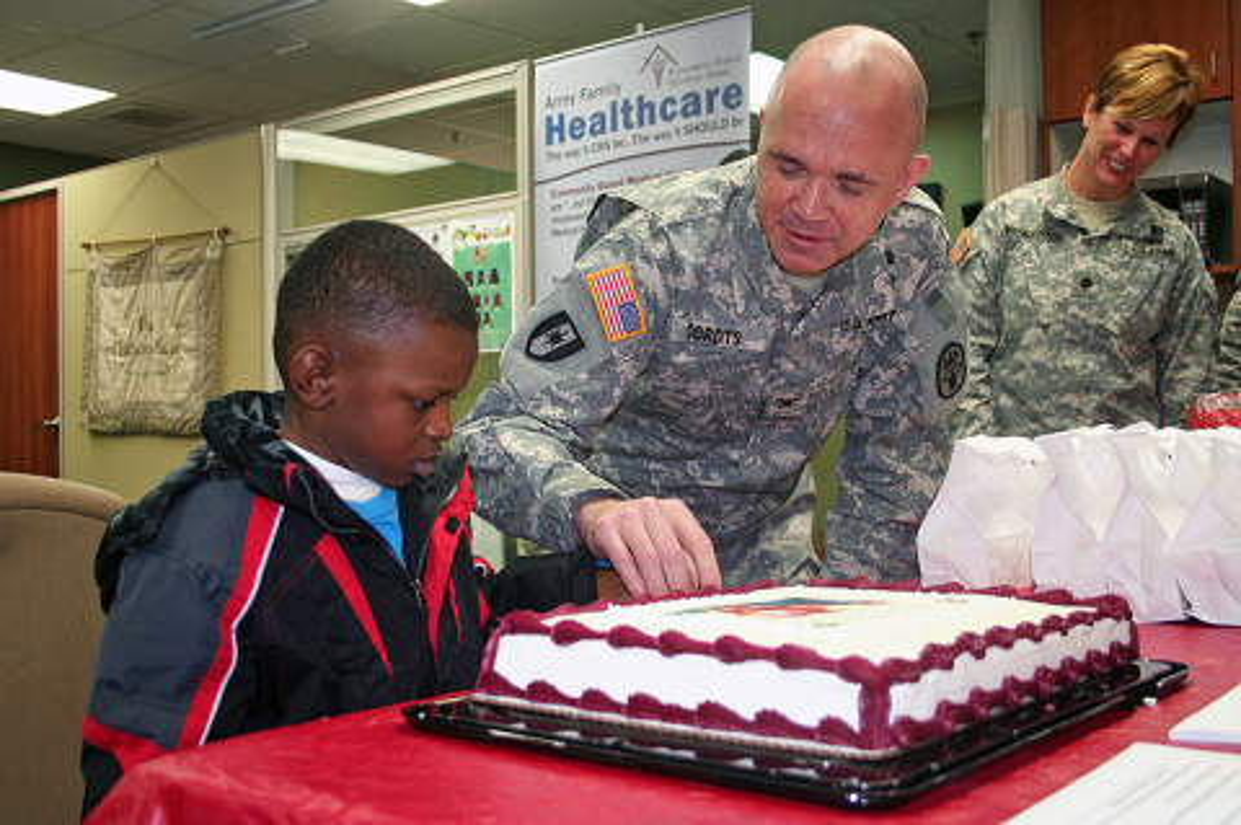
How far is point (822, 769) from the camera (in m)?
0.50
